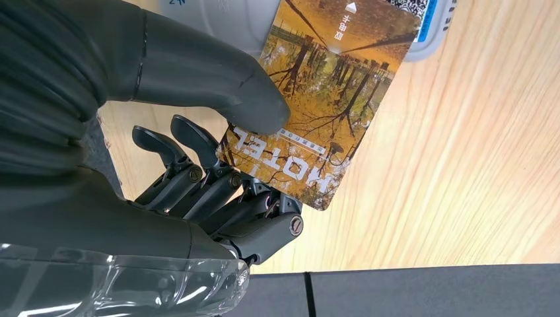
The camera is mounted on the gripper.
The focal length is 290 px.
1. Please tell me the depth of the card at pixel (317, 99) as seen from the camera.
about 12.5 cm
2. How far does point (244, 152) lie from the point of view of this shot?
about 12.9 cm
3. From this vantage point, how far off is point (153, 165)?
about 20.0 cm
4. Let me know the depth of point (335, 76).
about 12.4 cm
5. How far would I have to move to get from point (153, 165) to the card at pixel (317, 99) in a straight line?
about 13.2 cm
